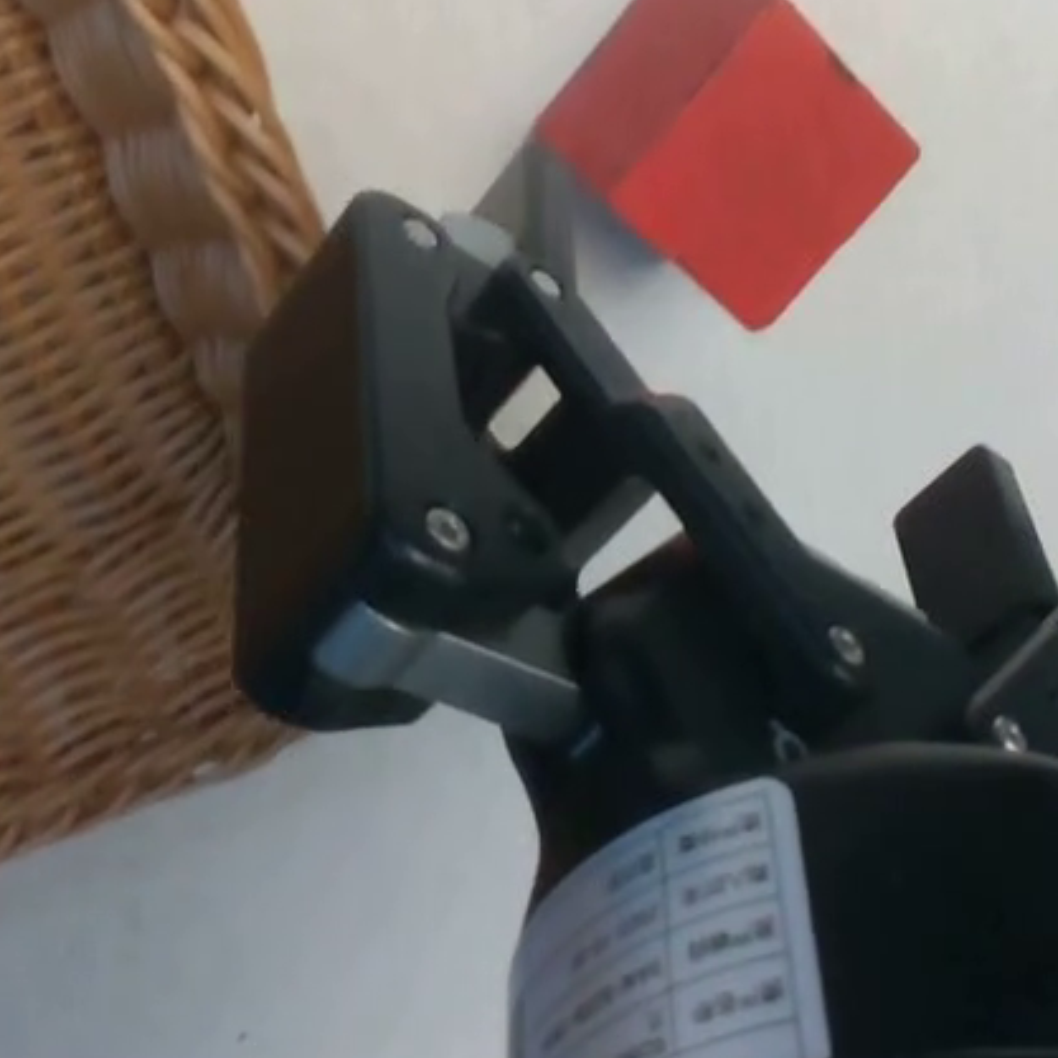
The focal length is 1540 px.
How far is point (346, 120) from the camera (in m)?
0.32
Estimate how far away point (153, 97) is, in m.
0.26
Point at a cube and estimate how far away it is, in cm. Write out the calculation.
Position in the image: (726, 138)
Edges: (609, 30), (848, 235)
Apparent span = √((848 - 609)² + (235 - 30)²) = 315 px
True span ≈ 6.6 cm
Distance from the camera = focal length × true span / apparent span = 1540 × 6.6 / 315 = 32.3 cm
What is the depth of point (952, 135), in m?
0.36
